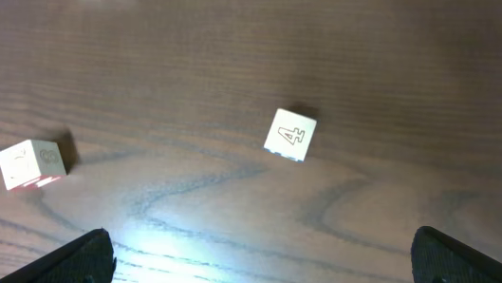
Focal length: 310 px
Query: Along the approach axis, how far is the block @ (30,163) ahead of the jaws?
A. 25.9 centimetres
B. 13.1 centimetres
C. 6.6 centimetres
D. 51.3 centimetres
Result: B.
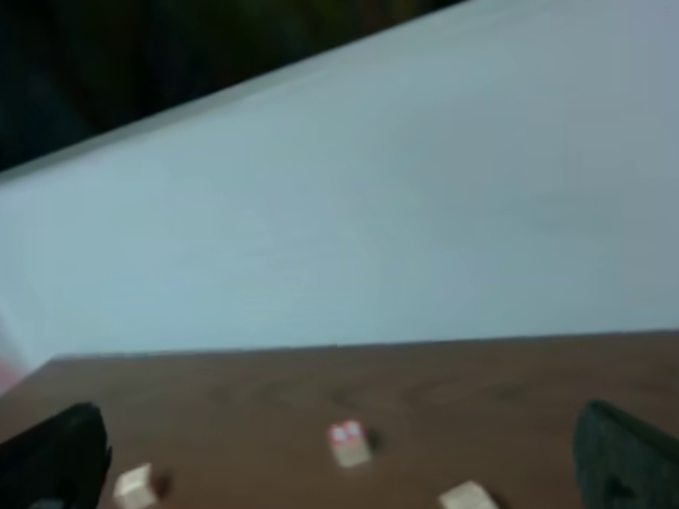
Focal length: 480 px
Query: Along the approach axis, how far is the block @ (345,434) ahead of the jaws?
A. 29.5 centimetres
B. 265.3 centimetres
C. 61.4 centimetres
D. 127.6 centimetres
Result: A.
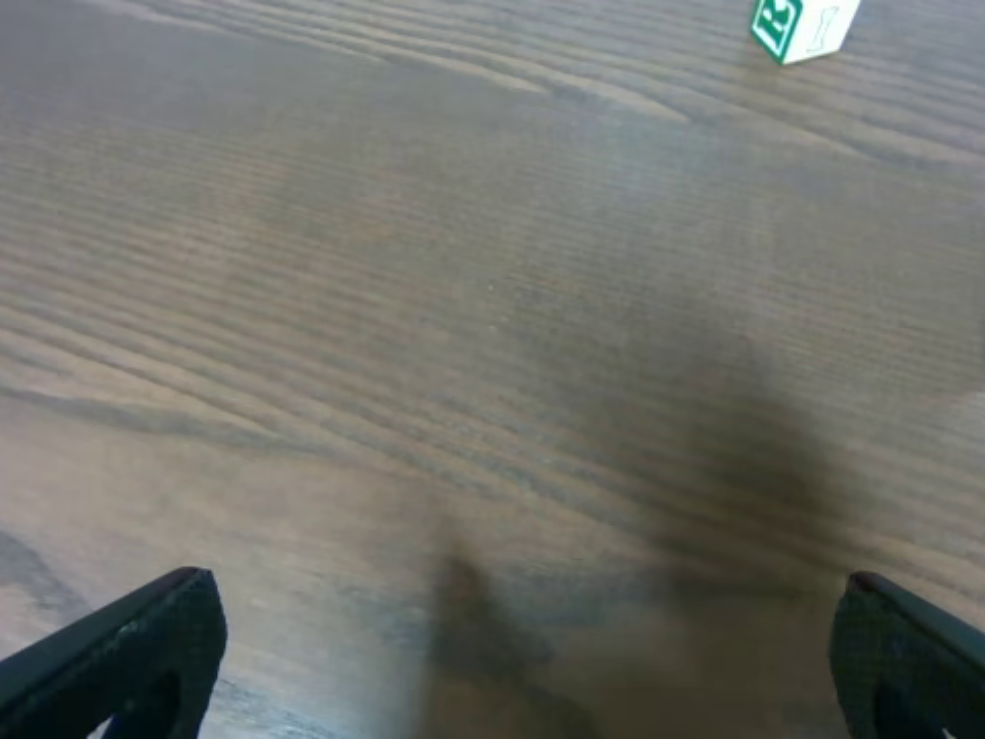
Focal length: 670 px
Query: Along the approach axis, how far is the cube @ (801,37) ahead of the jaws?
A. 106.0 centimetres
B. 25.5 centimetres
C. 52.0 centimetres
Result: B.
